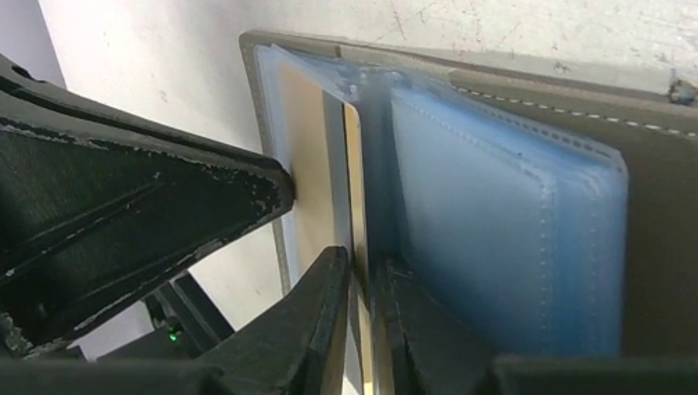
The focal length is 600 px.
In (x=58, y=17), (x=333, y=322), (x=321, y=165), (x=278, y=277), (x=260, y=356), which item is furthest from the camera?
(x=58, y=17)

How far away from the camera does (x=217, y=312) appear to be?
40.4cm

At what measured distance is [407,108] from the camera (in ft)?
0.386

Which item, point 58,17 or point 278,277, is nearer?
point 278,277

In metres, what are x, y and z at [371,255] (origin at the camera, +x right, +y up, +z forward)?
(0.005, -0.013, 0.138)

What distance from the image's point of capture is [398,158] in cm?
12.6

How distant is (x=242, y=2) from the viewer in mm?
187

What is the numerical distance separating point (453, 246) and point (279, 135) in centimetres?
8.5

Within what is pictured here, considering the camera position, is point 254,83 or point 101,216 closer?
point 101,216

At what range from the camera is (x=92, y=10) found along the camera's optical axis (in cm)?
36.0

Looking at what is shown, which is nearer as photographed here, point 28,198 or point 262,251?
point 28,198

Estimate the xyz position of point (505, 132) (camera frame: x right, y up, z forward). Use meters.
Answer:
(0.025, 0.011, 0.096)

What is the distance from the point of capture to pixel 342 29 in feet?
0.480

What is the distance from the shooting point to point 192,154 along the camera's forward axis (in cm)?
16.5

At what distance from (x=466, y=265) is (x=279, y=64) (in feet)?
0.280

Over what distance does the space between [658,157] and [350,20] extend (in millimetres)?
80

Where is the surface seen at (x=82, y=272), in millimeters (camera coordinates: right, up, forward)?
(-73, -20, 167)

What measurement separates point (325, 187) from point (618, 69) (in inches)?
3.26

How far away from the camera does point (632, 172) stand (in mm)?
91

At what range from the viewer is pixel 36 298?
0.164 metres

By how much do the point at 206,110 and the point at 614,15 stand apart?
194 millimetres

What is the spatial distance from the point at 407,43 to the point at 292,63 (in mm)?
41

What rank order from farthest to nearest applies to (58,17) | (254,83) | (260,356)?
(58,17)
(254,83)
(260,356)
